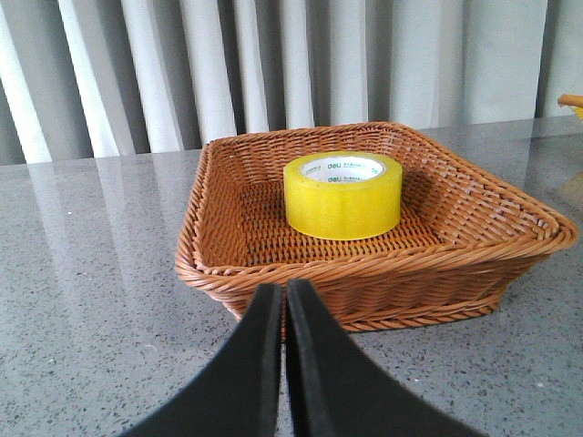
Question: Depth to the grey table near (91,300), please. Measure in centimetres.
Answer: Approximately 34.7 centimetres.

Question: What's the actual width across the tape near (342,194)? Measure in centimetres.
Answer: Something like 10.5 centimetres.

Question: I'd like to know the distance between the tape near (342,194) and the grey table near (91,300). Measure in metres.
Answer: Approximately 0.214 metres.

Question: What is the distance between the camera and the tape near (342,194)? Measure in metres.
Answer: Depth: 0.370 metres.

